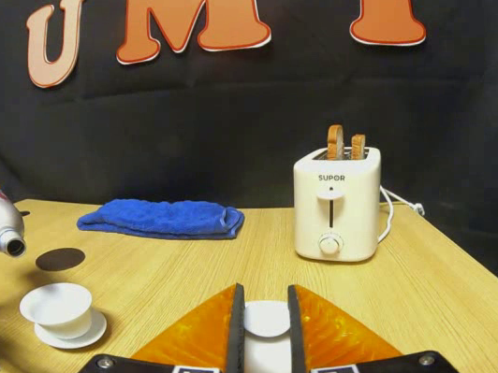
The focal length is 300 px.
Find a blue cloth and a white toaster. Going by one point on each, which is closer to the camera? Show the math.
Blue cloth: pixel (128, 216), depth ≈ 56.7 cm
White toaster: pixel (336, 183), depth ≈ 37.2 cm
Compare the depths: 37.2 < 56.7
Closer: white toaster
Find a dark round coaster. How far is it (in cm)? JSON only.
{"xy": [61, 258], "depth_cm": 41.1}
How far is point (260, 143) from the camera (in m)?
0.621
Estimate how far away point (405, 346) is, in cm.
19.9
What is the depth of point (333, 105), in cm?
56.2
